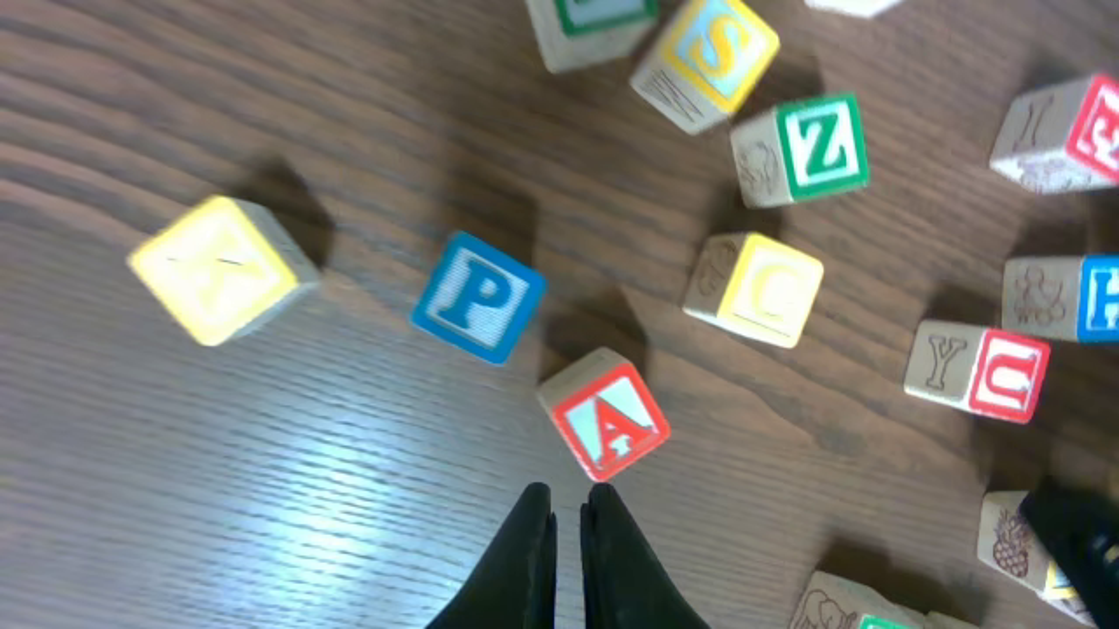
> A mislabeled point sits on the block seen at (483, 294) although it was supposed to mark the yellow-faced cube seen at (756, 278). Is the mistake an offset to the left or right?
left
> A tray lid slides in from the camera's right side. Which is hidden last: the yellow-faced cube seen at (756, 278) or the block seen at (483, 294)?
the block
